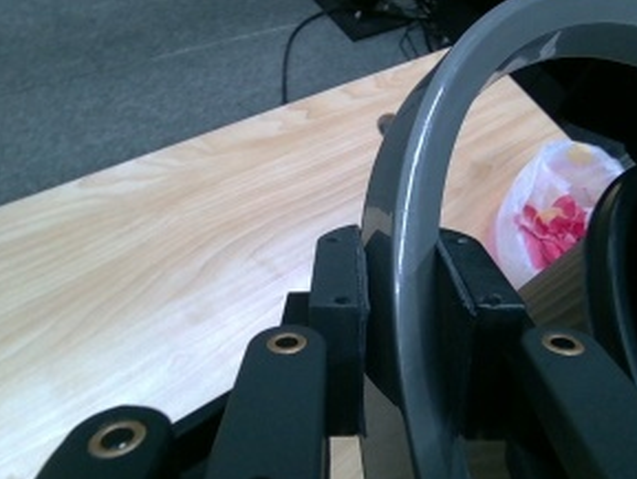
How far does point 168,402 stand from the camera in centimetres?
37.0

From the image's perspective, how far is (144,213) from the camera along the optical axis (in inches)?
17.40

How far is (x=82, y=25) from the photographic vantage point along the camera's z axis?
134.0 cm

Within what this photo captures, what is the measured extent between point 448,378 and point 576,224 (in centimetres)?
53.7

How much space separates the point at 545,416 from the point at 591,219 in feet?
0.585

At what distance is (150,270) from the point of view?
418mm

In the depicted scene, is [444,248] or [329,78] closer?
[444,248]

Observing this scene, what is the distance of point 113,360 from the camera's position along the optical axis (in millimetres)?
376

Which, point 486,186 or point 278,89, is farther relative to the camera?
point 278,89

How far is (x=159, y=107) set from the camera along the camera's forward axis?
4.169 ft

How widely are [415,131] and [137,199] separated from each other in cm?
39.8

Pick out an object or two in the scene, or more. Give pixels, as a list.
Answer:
- ring (415, 217)

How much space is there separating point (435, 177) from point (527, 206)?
0.491 m

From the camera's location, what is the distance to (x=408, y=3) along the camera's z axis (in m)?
1.764

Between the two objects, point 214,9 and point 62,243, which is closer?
point 62,243

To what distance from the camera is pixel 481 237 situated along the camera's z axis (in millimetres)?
530

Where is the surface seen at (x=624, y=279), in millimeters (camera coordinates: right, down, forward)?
(123, 16, 182)

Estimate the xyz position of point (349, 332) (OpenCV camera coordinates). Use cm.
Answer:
(0.5, 1.5, 7.7)
